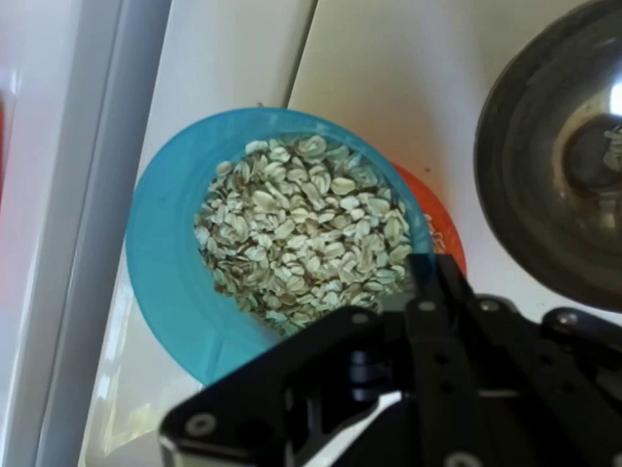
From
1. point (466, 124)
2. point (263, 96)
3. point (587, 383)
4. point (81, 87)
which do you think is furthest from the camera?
point (81, 87)

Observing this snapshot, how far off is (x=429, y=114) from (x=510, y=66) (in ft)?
0.25

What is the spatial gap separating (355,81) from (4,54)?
24.7 centimetres

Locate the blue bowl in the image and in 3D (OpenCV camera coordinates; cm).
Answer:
(170, 253), at (-5.8, 0.8, 20.2)

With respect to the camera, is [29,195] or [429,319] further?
[29,195]

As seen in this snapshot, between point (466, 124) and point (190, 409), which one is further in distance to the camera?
point (466, 124)

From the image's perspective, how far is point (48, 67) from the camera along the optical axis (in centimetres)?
32.9

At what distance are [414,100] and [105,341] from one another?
27.1 cm

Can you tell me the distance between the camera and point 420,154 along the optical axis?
25.7cm

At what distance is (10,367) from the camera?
0.39m

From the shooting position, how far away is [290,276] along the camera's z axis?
20.0cm

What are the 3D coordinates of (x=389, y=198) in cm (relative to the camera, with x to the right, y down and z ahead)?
(3.0, -1.3, 18.0)

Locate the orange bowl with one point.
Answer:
(441, 213)

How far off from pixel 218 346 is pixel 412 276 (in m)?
0.10

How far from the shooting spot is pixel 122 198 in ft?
1.32

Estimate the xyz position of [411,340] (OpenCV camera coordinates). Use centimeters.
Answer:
(2.2, 2.4, 10.3)

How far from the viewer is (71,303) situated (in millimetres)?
409

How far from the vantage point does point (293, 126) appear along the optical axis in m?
0.18

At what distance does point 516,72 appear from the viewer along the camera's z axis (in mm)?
179
